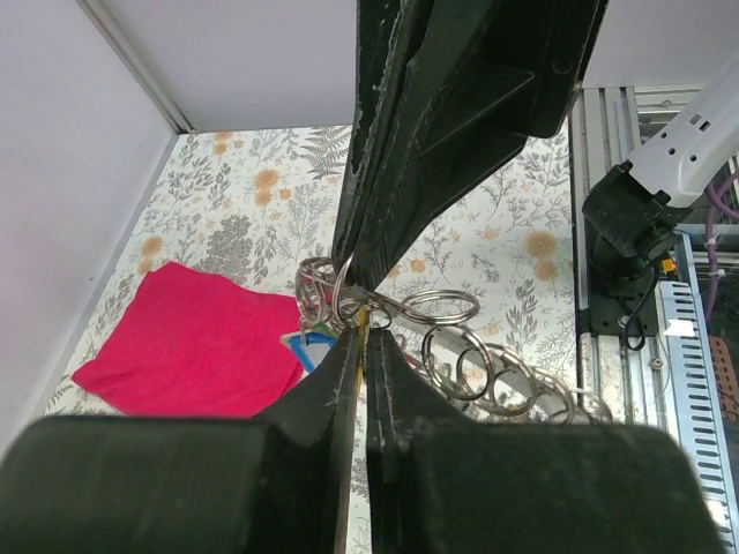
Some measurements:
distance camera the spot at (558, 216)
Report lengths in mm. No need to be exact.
601 millimeters.
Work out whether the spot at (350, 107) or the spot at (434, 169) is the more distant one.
The spot at (350, 107).
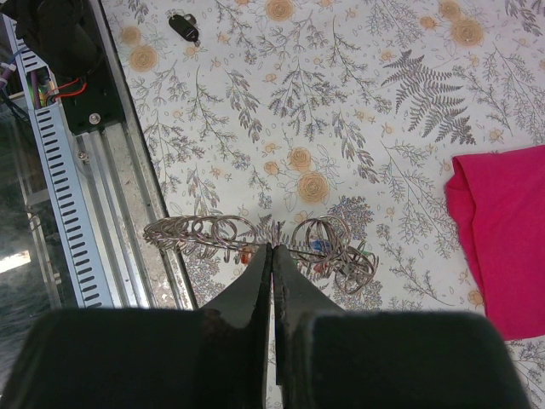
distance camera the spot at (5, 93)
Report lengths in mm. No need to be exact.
445 millimeters.
